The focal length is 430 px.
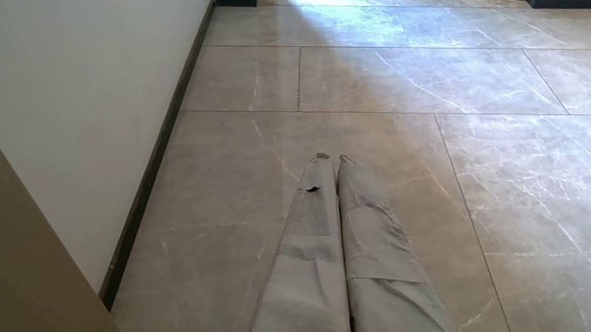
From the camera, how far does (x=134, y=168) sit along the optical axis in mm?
965

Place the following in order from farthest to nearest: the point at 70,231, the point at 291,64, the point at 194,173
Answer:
the point at 291,64, the point at 194,173, the point at 70,231

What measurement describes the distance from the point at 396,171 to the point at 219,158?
46.1cm

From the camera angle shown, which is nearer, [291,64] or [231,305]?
[231,305]

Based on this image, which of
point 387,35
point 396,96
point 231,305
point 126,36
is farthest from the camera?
point 387,35

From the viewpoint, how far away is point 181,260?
88.6 centimetres

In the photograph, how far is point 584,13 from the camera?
5.940 ft

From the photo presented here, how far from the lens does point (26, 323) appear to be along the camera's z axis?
0.32m

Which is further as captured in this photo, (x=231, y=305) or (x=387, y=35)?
(x=387, y=35)

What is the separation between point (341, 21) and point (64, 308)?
1592mm

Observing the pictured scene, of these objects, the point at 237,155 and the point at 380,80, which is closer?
the point at 237,155

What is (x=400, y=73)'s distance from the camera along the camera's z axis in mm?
1447

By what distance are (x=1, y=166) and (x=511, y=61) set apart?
158.3 centimetres

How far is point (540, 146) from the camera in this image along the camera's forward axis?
1.17m

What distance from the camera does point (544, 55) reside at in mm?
1538

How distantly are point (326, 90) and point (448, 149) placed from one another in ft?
1.40

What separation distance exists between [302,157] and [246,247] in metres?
0.32

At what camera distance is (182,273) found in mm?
860

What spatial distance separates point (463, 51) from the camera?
1562 mm

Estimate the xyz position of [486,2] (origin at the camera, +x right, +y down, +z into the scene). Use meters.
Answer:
(0.833, -0.712, 1.890)

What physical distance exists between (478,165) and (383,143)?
251 mm

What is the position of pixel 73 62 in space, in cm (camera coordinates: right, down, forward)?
(-36.9, -17.0, 71.1)

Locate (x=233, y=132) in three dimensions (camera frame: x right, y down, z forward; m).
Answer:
(-0.178, -0.095, 1.211)
